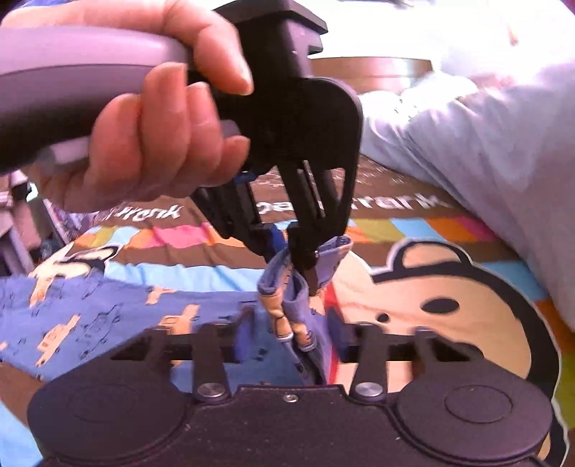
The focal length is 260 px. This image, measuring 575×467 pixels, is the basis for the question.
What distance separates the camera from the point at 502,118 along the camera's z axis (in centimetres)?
22.7

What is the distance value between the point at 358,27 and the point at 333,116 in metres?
2.064

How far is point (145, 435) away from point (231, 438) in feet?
0.057

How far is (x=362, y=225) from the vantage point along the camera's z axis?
0.434m

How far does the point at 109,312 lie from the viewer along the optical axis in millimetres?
277

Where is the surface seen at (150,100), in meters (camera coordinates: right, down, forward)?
(-0.041, -0.044, 0.063)

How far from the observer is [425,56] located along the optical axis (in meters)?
1.415

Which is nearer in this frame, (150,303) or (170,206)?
(150,303)

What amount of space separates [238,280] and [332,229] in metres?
0.223

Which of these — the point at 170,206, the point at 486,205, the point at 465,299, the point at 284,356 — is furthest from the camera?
the point at 170,206

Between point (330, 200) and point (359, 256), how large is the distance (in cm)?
23.5

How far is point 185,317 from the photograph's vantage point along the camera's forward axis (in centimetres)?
26.5

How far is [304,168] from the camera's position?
0.130 meters

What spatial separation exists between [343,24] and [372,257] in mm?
1952

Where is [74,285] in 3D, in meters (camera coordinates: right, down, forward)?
(-0.347, 0.060, 0.327)

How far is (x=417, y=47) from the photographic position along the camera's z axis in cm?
139.1

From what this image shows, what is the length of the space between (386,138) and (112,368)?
2.816 feet

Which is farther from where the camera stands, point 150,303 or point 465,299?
point 150,303

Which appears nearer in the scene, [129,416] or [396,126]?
[129,416]

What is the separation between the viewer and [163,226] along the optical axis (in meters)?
0.535

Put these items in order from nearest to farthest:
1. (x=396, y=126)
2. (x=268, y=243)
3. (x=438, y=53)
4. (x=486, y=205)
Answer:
(x=268, y=243) < (x=486, y=205) < (x=396, y=126) < (x=438, y=53)

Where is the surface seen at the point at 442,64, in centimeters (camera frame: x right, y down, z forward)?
(109.7, -132.4, 135.6)

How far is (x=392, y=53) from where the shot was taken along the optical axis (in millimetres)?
1459
